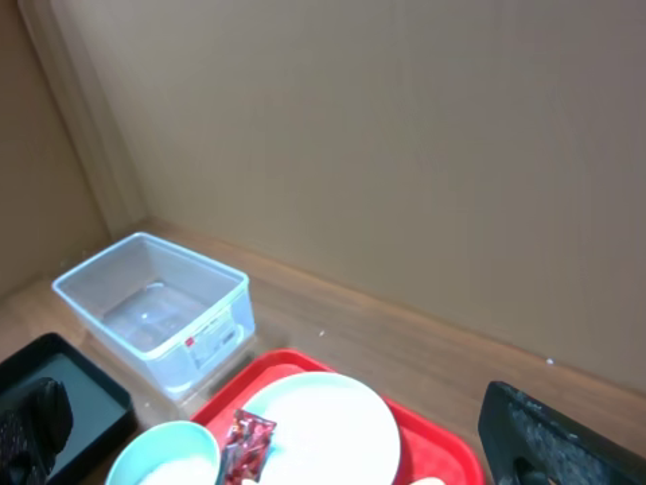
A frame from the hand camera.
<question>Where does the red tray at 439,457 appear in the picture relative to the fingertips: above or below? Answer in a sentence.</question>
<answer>The red tray at 439,457 appears below the fingertips in the picture.</answer>
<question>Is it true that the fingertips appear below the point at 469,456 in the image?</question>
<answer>No.</answer>
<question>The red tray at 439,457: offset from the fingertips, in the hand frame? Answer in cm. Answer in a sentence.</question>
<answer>Relative to the gripper's fingertips, the red tray at 439,457 is positioned 16.8 cm right, 30.9 cm down and 23.8 cm forward.</answer>
